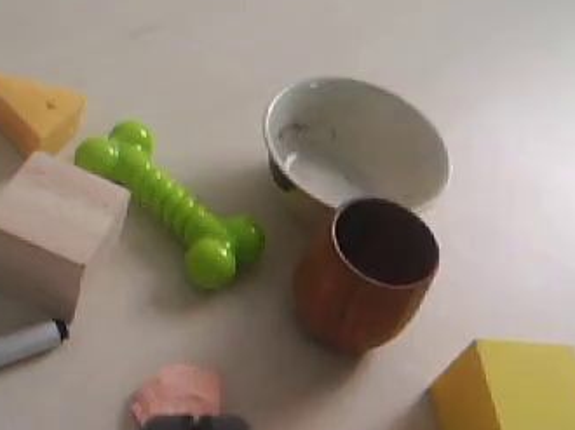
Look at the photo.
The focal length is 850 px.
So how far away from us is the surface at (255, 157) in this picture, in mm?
approximately 607 millimeters
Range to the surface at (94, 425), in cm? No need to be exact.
approximately 45 centimeters
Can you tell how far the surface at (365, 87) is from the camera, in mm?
approximately 594 millimeters
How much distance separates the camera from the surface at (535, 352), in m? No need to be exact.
approximately 0.49 meters
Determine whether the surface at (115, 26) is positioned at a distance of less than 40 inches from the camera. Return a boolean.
true
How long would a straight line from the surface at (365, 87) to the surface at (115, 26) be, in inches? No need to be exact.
approximately 8 inches
